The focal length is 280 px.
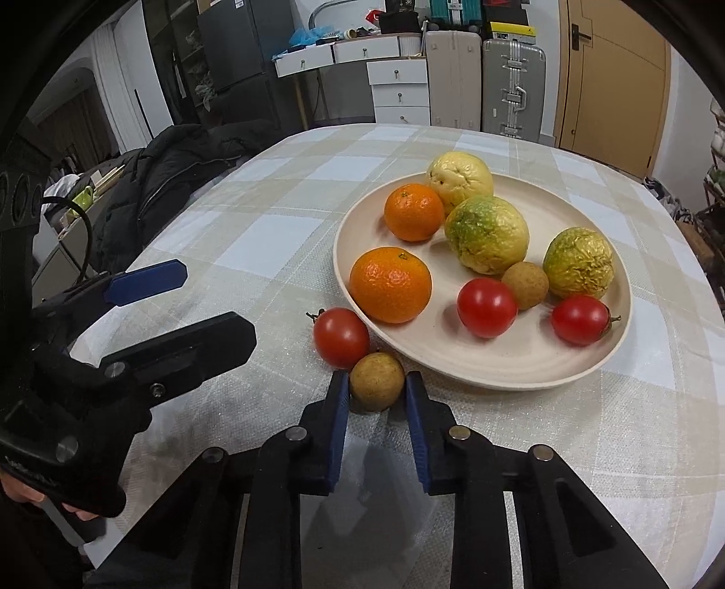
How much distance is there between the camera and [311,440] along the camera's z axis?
0.076 metres

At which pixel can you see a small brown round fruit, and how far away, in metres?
(377, 382), 0.111 metres

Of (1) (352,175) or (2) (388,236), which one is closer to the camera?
(2) (388,236)

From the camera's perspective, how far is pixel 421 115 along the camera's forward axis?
4.340 feet

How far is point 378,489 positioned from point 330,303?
11.0cm

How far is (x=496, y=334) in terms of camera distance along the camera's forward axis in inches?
4.93

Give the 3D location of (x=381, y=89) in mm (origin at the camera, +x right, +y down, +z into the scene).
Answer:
(35, -1321, 1237)

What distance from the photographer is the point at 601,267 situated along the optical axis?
11.3cm

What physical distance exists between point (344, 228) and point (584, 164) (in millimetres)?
411

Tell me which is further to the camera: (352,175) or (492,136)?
(492,136)

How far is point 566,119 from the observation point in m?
1.253

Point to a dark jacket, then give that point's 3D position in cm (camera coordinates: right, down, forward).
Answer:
[172, 181], at (-49.0, -32.0, 48.2)

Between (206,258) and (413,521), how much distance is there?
260 mm

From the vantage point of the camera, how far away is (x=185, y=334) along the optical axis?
6.8 centimetres

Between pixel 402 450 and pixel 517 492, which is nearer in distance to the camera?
pixel 517 492

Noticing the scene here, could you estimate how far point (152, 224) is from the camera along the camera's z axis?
463 millimetres

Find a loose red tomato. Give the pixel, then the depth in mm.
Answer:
[341, 338], 124 mm

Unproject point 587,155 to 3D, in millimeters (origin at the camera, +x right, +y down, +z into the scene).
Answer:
(1605, -1202, 1376)

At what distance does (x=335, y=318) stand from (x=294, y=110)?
7.139 ft

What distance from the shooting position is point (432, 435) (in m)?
0.079

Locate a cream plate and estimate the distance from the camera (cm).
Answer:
[521, 372], 12.2 cm
